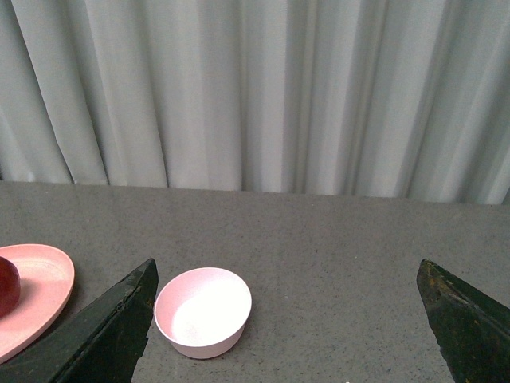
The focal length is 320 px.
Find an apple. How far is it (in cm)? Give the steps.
Position in the image: (6, 288)
Opposite edges: (10, 262), (10, 312)
Span in the image = 312 - 262 = 50 px
Real span: about 6.8 cm
Distance = focal length * real span / span in the image = 320 * 6.8 / 50 = 43.5 cm
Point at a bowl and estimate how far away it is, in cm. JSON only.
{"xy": [203, 312], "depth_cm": 44.1}
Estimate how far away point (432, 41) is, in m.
0.565
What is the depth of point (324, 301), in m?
0.458
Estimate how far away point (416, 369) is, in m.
0.370
